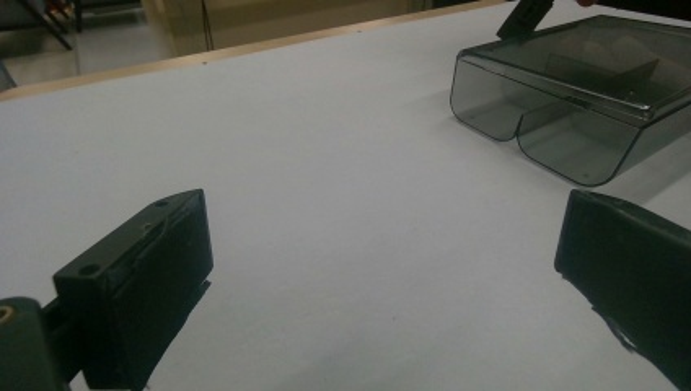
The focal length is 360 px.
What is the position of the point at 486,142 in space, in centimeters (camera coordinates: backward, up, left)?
(-25.3, 3.8, -10.1)

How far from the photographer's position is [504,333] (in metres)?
0.140

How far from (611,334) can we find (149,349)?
0.162 metres

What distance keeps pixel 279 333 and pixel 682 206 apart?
0.742ft

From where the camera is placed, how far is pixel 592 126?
0.194 meters

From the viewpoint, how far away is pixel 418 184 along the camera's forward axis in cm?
21.5

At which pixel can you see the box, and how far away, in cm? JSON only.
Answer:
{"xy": [571, 105], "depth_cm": 20.0}

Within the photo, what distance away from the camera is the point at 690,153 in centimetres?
23.6

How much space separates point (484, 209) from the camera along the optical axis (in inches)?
7.80

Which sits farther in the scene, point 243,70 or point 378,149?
point 243,70

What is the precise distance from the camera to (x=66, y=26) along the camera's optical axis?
245.5 centimetres

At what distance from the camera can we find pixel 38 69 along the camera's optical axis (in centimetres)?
181.1

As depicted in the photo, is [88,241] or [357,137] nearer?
[88,241]

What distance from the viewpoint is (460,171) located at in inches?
8.89

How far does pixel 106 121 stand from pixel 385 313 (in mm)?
273

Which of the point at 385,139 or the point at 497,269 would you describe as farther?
the point at 385,139

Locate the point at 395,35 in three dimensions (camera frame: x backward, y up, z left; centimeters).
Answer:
(-45.2, 20.6, -6.4)

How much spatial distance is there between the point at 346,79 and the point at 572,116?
206 millimetres
